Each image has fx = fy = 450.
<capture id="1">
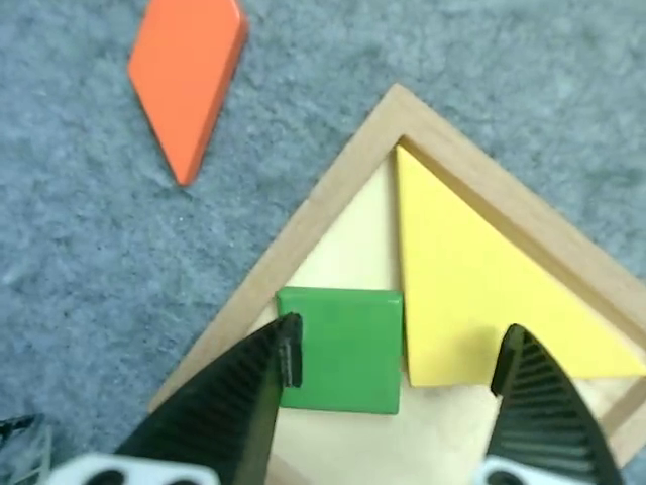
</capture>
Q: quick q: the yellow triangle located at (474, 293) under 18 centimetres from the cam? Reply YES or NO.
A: YES
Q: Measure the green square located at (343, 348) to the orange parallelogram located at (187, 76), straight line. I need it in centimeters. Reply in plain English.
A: 8.6 centimetres
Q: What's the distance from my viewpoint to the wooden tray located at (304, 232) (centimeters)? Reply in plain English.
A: That's 12.9 centimetres.
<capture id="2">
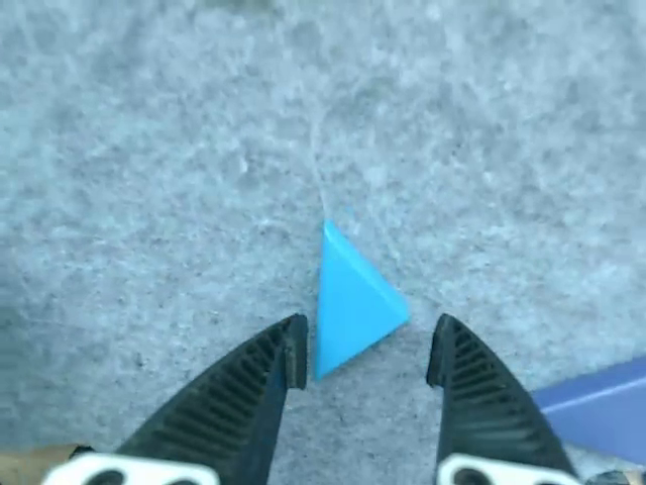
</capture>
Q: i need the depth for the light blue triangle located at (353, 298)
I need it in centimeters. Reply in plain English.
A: I'd say 11.6 centimetres.
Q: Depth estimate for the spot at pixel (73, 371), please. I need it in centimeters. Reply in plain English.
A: It's about 14.3 centimetres away.
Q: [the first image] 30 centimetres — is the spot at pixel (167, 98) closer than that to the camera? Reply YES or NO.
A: YES
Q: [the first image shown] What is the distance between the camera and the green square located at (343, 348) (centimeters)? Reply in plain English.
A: Somewhere near 13.0 centimetres.
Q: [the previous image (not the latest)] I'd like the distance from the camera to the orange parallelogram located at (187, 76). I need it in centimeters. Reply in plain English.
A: 12.2 centimetres, roughly.
